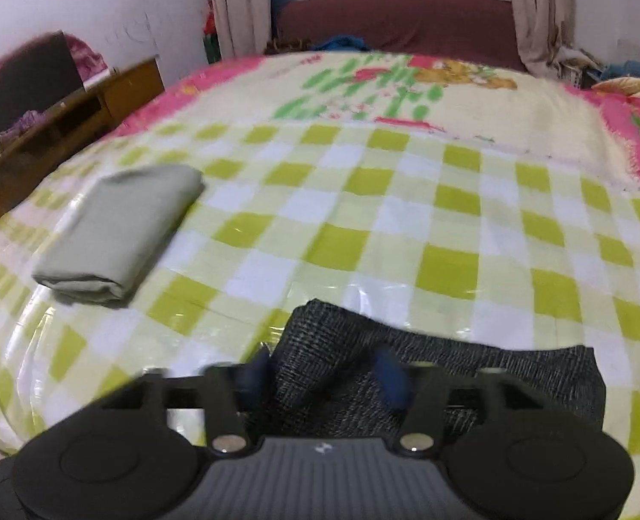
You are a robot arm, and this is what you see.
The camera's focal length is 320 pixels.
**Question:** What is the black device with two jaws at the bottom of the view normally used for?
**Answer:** It is used for gripping and picking up objects.

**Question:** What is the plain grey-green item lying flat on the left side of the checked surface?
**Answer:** A folded cloth

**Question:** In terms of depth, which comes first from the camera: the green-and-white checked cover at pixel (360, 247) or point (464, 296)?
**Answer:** point (464, 296)

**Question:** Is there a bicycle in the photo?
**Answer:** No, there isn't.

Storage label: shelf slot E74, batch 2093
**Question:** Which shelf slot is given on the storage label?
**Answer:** Slot E74

